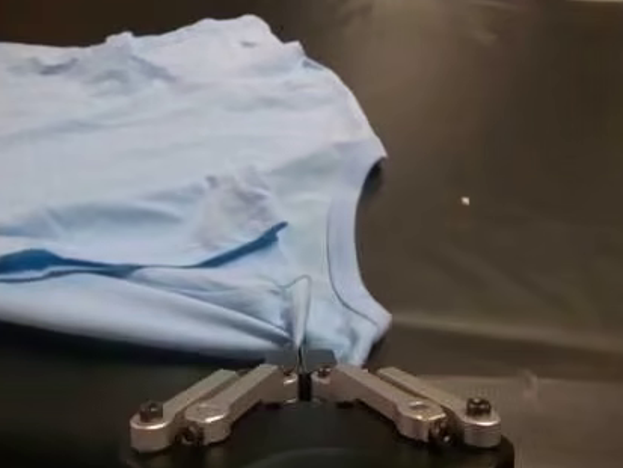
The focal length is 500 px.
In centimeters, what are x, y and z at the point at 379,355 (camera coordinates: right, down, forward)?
(3.4, 6.3, 25.8)

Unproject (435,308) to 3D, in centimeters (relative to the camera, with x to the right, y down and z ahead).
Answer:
(6.7, 4.1, 27.8)

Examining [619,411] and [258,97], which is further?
[258,97]

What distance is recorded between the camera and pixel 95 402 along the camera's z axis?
23.1cm

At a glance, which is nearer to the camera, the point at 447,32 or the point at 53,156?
the point at 53,156

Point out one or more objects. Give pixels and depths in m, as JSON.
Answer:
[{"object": "light-blue T-shirt", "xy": [121, 178], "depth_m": 0.309}, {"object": "black desk", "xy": [575, 133], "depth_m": 0.409}]

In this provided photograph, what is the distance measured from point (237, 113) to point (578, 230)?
0.832 feet

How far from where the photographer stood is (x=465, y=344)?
26.3 centimetres

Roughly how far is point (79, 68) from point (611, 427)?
17.94 inches

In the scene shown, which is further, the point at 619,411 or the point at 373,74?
the point at 373,74

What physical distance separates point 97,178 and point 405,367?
21.7cm

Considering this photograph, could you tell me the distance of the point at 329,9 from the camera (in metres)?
0.563

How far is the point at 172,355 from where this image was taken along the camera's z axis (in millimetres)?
256

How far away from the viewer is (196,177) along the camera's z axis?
0.313 m

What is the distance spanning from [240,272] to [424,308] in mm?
104

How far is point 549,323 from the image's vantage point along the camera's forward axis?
27.6 centimetres

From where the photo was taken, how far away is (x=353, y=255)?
0.963ft

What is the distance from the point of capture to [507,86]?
0.458 meters
